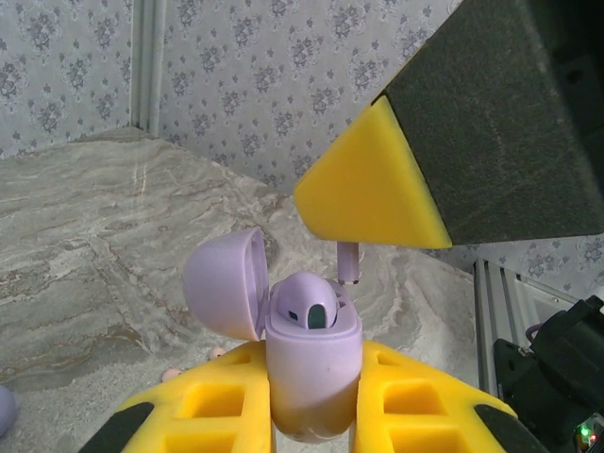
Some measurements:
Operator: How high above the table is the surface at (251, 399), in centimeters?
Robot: 25.3
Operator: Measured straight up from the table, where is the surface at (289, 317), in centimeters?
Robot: 25.9
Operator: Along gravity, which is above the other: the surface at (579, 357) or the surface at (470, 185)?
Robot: surface at (470, 185)
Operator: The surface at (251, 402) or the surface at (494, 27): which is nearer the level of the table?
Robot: surface at (251, 402)
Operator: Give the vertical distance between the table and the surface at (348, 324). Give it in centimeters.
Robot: 26.1
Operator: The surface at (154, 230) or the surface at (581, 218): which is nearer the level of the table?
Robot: surface at (154, 230)
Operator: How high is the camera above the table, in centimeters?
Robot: 31.3
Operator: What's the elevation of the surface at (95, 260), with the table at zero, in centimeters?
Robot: 0.0
